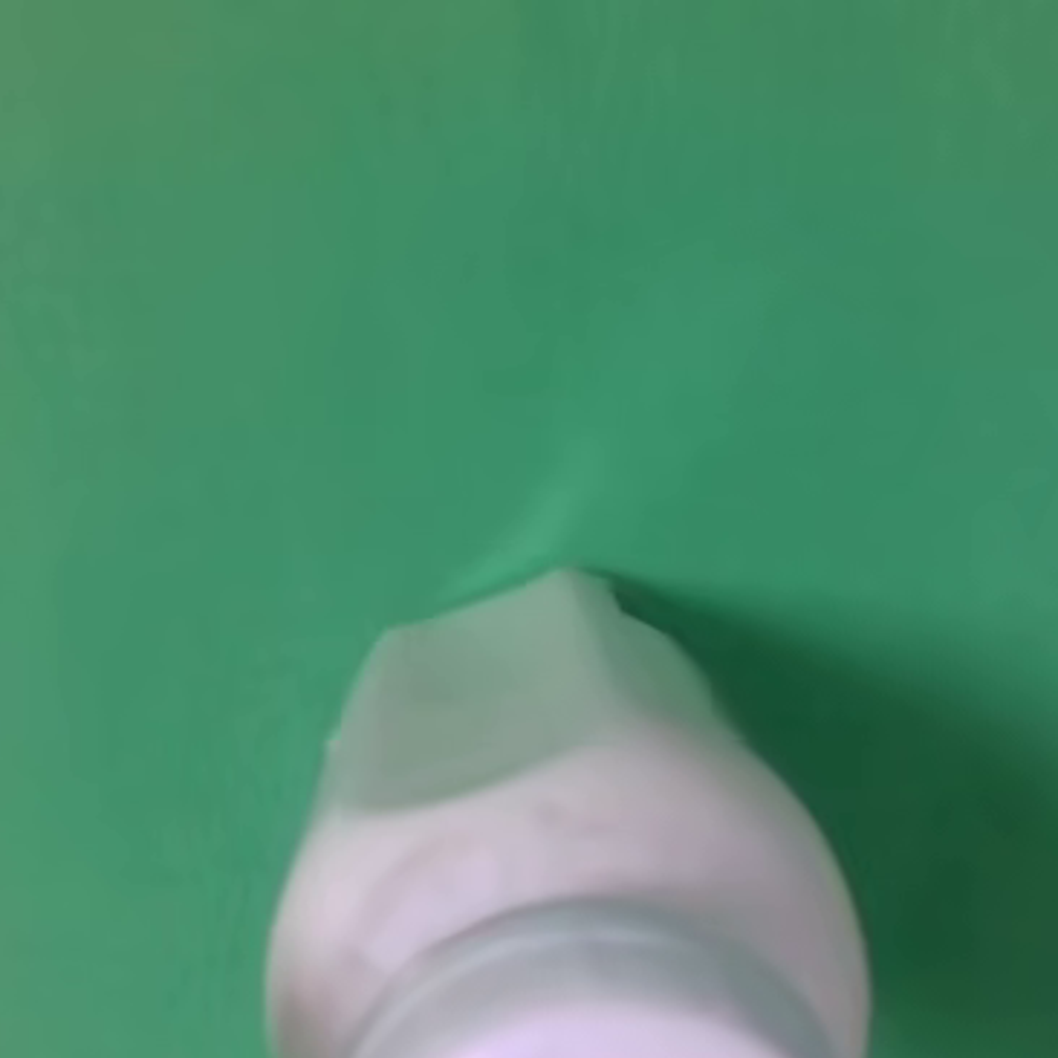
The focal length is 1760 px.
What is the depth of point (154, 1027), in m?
0.277
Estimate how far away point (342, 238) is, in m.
0.254
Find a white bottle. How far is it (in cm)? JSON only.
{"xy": [568, 961], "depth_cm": 12.4}
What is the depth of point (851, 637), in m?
0.268
